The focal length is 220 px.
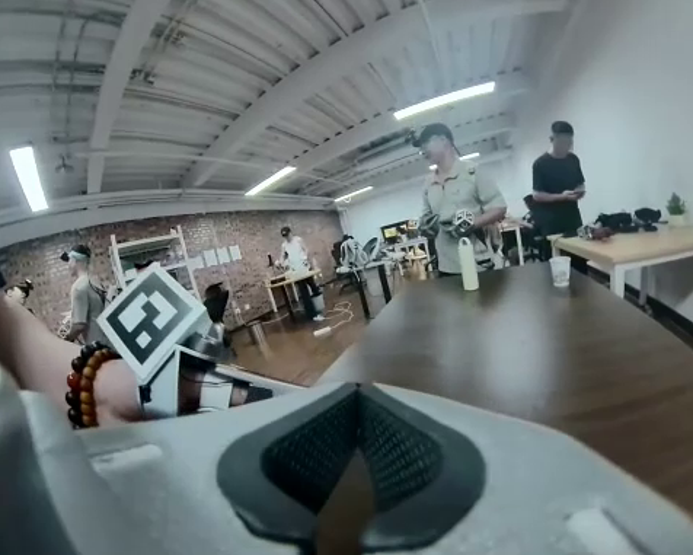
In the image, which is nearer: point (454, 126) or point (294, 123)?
point (294, 123)

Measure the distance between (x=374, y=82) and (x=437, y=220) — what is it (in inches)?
94.14

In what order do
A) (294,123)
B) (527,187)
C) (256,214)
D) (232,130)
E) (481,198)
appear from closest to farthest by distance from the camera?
(481,198) < (232,130) < (294,123) < (527,187) < (256,214)

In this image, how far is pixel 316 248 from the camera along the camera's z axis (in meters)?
6.16

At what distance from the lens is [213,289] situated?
8.211 feet

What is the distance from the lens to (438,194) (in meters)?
1.17

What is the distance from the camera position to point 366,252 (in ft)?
9.16

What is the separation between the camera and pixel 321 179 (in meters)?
4.61

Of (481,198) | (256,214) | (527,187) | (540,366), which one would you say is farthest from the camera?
(256,214)

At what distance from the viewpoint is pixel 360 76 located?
2.10m

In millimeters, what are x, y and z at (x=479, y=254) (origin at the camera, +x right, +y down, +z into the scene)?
(733, -129, 1093)

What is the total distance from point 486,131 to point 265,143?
4.23 meters

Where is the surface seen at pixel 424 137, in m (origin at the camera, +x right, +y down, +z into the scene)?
(0.419, -0.770, 1.048)

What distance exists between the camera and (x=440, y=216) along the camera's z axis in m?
1.18

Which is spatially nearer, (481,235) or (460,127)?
(481,235)

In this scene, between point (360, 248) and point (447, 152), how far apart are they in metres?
1.71

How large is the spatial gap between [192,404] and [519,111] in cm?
496.8

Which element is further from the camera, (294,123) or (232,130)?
(294,123)

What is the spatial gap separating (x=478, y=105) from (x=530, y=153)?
4.080 ft

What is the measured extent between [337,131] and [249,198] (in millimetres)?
2407

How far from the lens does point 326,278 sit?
613.9cm

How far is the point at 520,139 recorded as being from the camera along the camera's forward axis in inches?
119.73

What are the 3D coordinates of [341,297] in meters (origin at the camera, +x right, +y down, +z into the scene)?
(-0.109, 0.430, 4.618)
